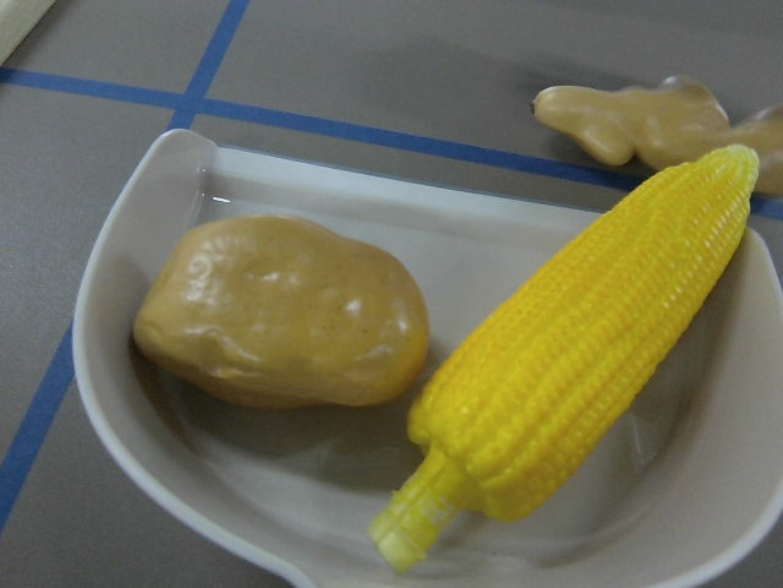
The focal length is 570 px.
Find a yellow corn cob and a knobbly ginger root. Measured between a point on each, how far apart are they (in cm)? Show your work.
Yellow corn cob: pixel (526, 397), depth ≈ 16.2 cm
Knobbly ginger root: pixel (669, 123), depth ≈ 24.9 cm
Offset across the image ≈ 13.4 cm
Depth offset = 24.9 - 16.2 = 8.7 cm
Distance = sqrt(offset across the image^2 + depth offset^2) = sqrt(13.4^2 + 8.7^2) = 16.0 cm
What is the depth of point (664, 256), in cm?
18.8
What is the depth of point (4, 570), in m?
0.176
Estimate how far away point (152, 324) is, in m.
0.172
